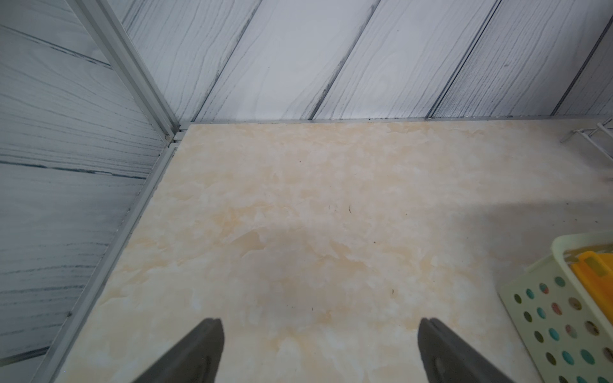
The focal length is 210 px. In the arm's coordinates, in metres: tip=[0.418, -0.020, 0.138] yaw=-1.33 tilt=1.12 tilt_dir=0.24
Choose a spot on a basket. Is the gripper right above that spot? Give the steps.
Basket: pixel (543, 318)
Spot straight below the gripper: (315, 352)
Error right in the picture ≈ 0.193 m
Error up in the picture ≈ 0.018 m
Picture right, in the arm's axes = (cos(yaw), sin(yaw)) = (cos(-1.33), sin(-1.33)) = (0.238, -0.971)
Picture up, in the arm's axes = (-sin(yaw), cos(yaw)) = (0.971, 0.238)
Move = error right * picture right + error up * picture up = 0.193 * (0.238, -0.971) + 0.018 * (0.971, 0.238) = (0.063, -0.183) m
New position = tip + move = (0.418, -0.020) + (0.063, -0.183) = (0.481, -0.203) m
Distance to move = sqrt(0.063^2 + (-0.183)^2) = 0.194 m
Lined up (within 0.02 m)? 0.194 >= 0.02, so no
